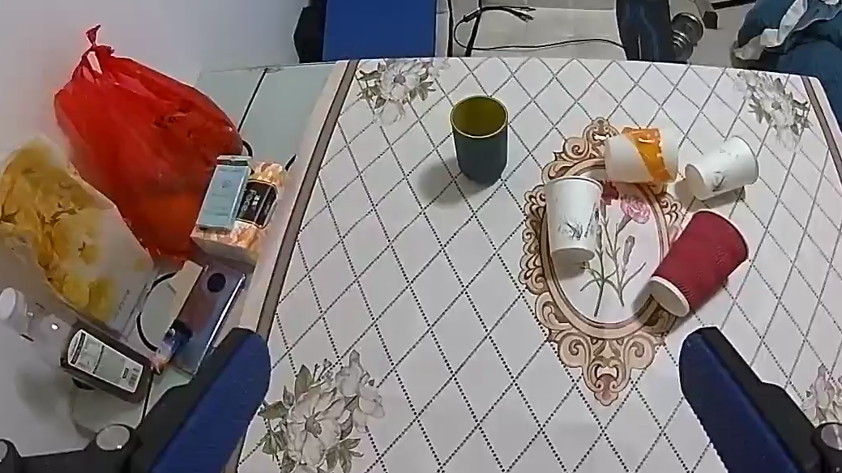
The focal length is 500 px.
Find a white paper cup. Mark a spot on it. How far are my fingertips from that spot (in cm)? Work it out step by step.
Where the fingertips would meet: pixel (472, 314), depth ≈ 13.1 cm
White paper cup: pixel (572, 220), depth ≈ 55.7 cm
Ahead = object depth - fingertip depth = 55.7 - 13.1 = 42.6 cm
Right of the fingertips ≈ 11.3 cm
Down from the fingertips ≈ 0.6 cm
Straight-line distance = sqrt(ahead^2 + right^2 + down^2) = sqrt(42.6^2 + 11.3^2 + 0.6^2) = 44.1 cm
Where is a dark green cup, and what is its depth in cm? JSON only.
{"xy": [479, 139], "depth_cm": 58.0}
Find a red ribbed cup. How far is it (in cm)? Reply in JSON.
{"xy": [699, 261], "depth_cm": 50.3}
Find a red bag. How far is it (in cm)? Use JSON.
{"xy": [147, 146], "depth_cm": 55.1}
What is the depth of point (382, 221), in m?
0.638
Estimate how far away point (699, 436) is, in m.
0.452
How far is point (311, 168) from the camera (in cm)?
69.5
